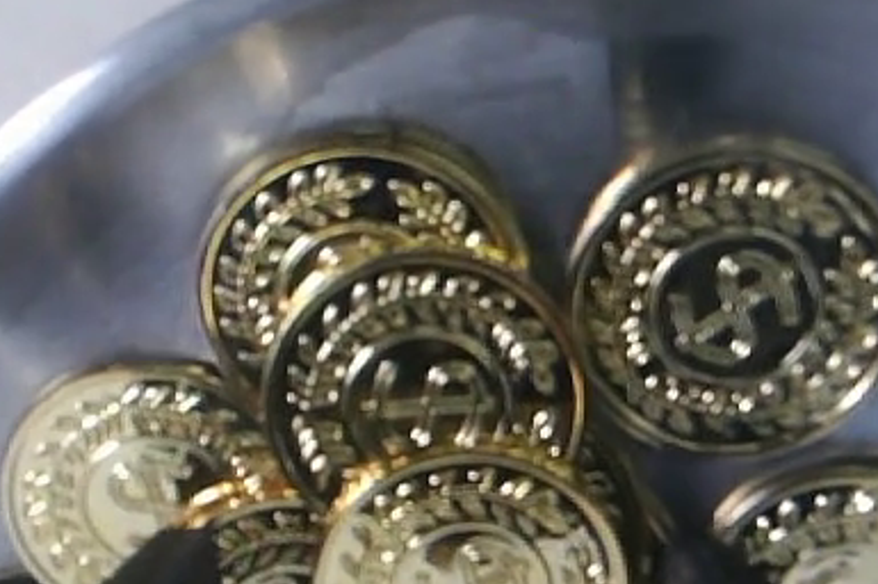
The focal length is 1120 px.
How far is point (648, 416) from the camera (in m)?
0.12
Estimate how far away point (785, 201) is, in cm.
11.1
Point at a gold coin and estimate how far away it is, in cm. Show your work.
Position in the image: (740, 274)
Endpoints: (738, 138), (738, 450)
Size in pixels = 450 - 138 = 312 px
True size ~ 3.4 cm
Distance = focal length * true size / size in pixels = 1120 * 3.4 / 312 = 12.2 cm
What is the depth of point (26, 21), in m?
0.12
